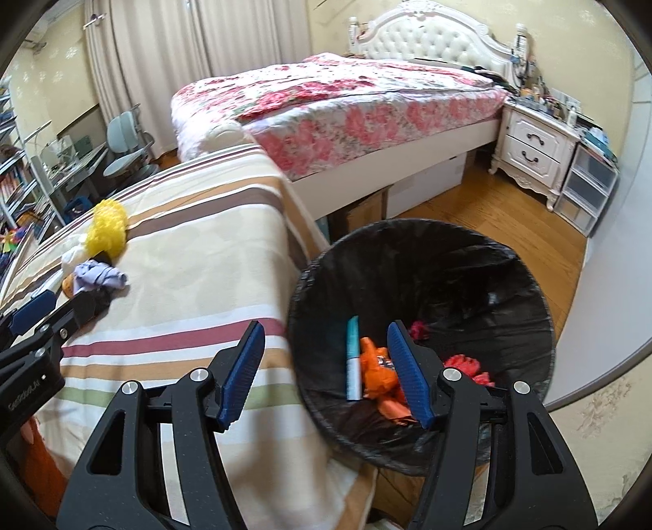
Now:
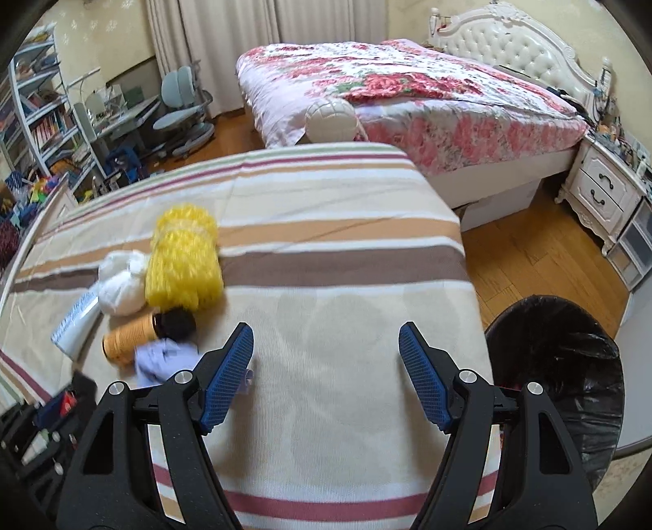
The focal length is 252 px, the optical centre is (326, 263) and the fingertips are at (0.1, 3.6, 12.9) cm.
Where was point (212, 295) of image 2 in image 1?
[120, 245]
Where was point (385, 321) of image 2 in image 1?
[200, 232]
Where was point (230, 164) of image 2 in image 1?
[145, 183]
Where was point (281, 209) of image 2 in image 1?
[165, 198]
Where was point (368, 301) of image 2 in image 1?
[194, 225]
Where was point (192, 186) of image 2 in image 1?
[121, 201]
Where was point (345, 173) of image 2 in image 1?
[208, 169]
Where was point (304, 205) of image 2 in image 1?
[177, 192]
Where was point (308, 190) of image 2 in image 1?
[182, 184]
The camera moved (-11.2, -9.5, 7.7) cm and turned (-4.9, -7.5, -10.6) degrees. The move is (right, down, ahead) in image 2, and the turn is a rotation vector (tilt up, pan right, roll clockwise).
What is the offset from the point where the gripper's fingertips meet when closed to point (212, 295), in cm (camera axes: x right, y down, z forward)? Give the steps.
Match in image 1: (120, 245)
Lens distortion: too large to triangulate
Depth: about 13.5 cm
Right of the camera: about -6.6 cm
Down from the camera: about 1.9 cm
From the fingertips = (right, down, depth) - fingertips = (-6.6, 1.9, 13.5) - (0.1, 3.6, 12.9) = (-6.7, -1.7, 0.6) cm
If I closed now, would that point be between the fingertips? no
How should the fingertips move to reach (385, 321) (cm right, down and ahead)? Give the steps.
Match in image 1: (200, 232)
Lens distortion: too large to triangulate
Depth: about 13.5 cm
Right of the camera: about 3.3 cm
Down from the camera: about 3.3 cm
From the fingertips = (right, down, depth) - fingertips = (3.3, 3.3, 13.5) - (0.1, 3.6, 12.9) = (3.2, -0.3, 0.6) cm
If I closed now, would that point be between the fingertips? maybe
